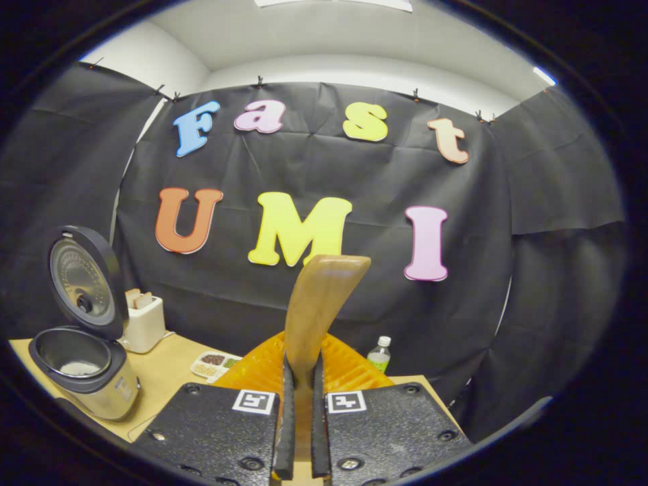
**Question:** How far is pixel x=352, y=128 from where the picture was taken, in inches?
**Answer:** 33.8

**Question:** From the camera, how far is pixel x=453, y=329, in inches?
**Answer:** 28.5

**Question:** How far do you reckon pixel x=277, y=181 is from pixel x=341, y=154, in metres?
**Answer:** 0.298

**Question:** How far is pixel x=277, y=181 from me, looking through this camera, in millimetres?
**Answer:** 843

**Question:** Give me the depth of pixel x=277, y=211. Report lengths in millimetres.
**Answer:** 819

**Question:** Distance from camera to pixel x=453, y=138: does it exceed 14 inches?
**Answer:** Yes.

